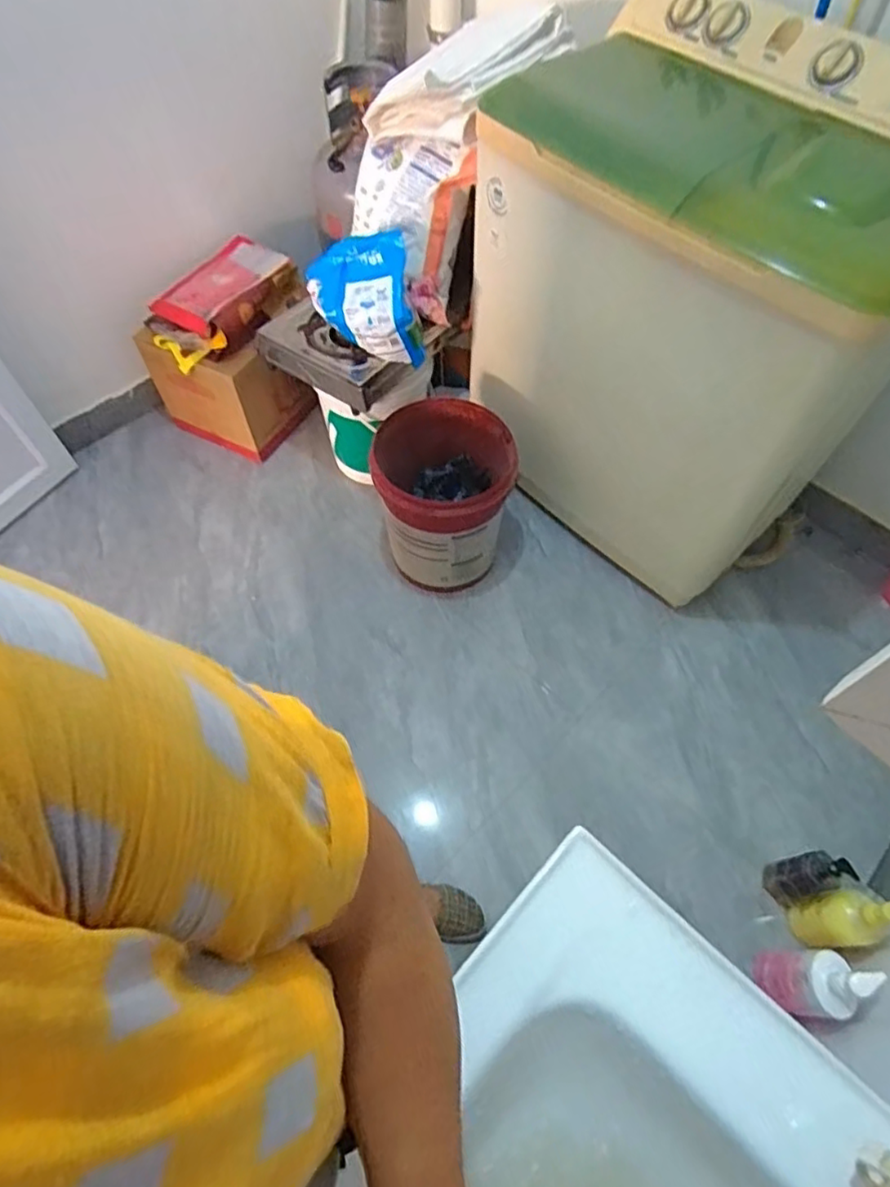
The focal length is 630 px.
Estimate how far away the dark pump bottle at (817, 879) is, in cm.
112.0
